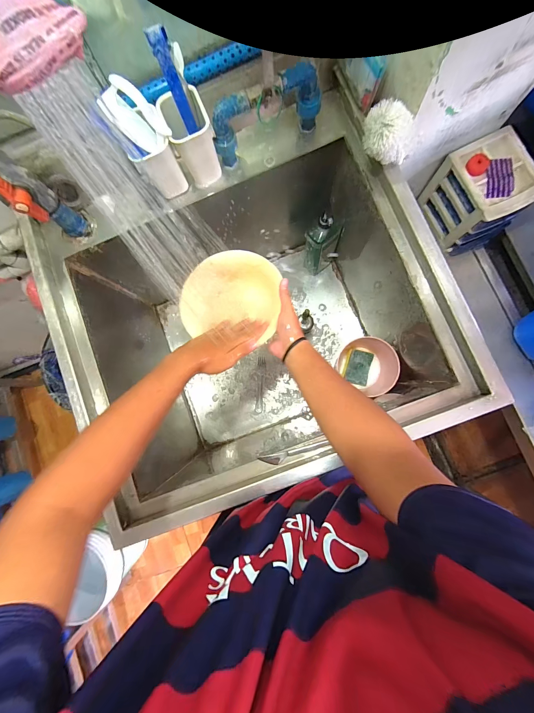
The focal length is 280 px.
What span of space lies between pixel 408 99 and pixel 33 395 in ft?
5.932

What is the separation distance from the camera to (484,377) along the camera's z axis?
0.450 m

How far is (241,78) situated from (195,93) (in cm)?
10.2

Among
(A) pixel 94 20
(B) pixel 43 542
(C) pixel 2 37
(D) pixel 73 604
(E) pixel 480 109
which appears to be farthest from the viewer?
(D) pixel 73 604

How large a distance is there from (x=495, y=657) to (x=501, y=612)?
0.90 inches

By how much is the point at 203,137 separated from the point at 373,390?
26.59 inches

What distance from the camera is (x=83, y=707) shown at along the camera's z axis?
0.555 ft

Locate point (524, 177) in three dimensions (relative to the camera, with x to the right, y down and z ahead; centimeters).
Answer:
(51.7, -36.0, 55.7)

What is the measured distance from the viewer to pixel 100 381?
1.763ft

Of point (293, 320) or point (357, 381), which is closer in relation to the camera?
point (293, 320)

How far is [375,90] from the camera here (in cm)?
46.6

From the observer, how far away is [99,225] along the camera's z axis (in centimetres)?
56.2

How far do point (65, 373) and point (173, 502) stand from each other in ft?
1.010

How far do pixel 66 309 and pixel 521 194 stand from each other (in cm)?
92.7

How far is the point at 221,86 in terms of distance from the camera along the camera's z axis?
487 millimetres

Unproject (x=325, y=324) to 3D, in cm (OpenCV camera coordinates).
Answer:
(18.5, -9.9, 87.6)

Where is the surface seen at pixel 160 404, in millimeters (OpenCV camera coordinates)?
(-142, 64, 368)

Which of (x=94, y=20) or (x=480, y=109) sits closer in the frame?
(x=94, y=20)

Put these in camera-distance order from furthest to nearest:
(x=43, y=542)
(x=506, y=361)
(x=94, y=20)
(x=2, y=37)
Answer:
(x=506, y=361) → (x=94, y=20) → (x=43, y=542) → (x=2, y=37)

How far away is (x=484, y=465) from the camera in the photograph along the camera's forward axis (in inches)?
46.70

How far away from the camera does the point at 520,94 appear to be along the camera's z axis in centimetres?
49.1

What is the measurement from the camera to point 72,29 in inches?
5.68
